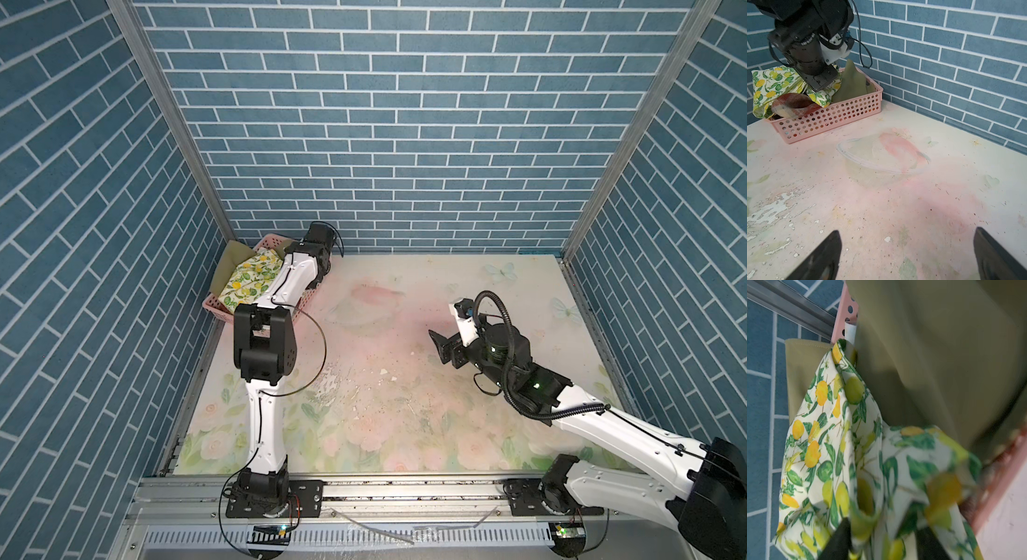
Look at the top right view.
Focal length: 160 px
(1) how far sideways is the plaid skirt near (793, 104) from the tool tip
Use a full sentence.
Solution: The left/right gap between the gripper fingers and the plaid skirt near (793, 104) measures 27.2 centimetres to the left.
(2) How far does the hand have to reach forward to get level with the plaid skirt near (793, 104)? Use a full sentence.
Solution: The approach depth from the fingertips to the plaid skirt near (793, 104) is about 33.4 centimetres.
